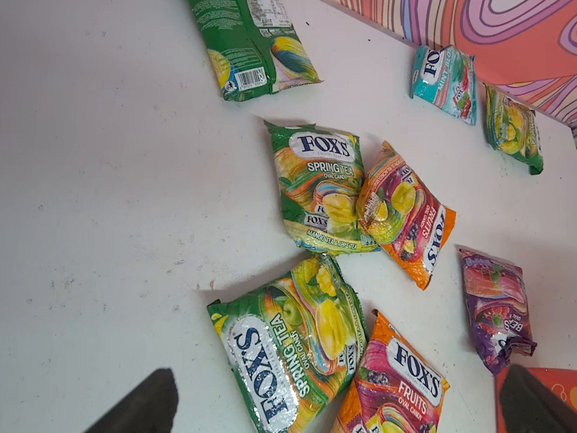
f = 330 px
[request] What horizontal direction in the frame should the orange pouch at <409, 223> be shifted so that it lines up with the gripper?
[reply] Left
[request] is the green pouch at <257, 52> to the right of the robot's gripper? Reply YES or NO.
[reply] NO
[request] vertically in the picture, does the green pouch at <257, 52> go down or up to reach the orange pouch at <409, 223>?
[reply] Down
